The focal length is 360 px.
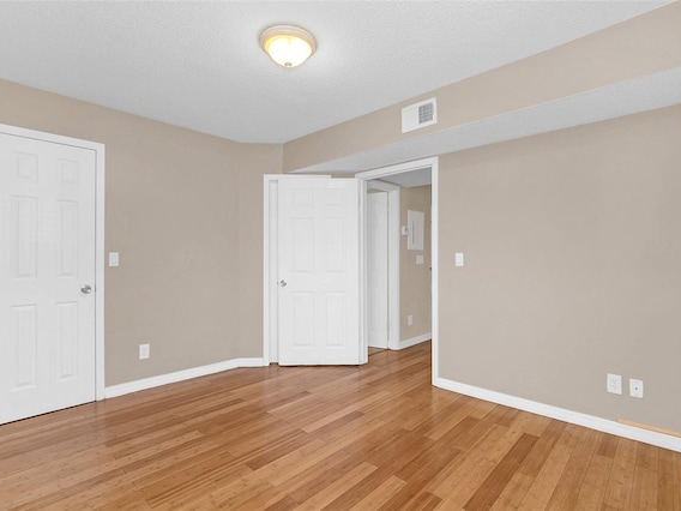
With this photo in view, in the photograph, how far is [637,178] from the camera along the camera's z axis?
7.74 ft

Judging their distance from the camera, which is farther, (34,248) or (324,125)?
(324,125)

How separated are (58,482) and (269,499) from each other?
118 centimetres

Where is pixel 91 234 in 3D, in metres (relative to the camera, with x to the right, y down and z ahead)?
(-2.11, -0.18, 3.10)

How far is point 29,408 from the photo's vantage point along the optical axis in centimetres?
278

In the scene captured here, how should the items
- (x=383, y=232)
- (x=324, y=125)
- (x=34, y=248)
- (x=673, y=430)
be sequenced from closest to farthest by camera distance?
1. (x=673, y=430)
2. (x=34, y=248)
3. (x=324, y=125)
4. (x=383, y=232)

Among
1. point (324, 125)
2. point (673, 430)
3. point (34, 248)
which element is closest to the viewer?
point (673, 430)

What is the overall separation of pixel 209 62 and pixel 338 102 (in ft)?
3.43

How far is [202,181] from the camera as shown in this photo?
3.82 meters

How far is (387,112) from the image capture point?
10.1 ft

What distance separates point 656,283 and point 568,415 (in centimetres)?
110

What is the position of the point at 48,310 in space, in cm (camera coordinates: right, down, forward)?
(-229, 43, 288)

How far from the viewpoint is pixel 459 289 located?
130 inches

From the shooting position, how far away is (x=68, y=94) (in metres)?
2.93

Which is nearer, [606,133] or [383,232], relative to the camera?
[606,133]

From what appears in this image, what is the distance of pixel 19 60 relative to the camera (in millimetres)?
2429

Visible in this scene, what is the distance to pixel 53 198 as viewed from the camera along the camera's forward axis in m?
2.90

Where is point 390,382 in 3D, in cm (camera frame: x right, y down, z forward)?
(49, 124, 354)

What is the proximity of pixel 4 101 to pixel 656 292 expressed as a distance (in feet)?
15.4

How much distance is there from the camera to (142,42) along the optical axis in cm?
221

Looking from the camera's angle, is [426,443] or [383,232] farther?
[383,232]

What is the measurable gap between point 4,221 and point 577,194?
4176 mm

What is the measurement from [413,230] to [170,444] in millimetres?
3824
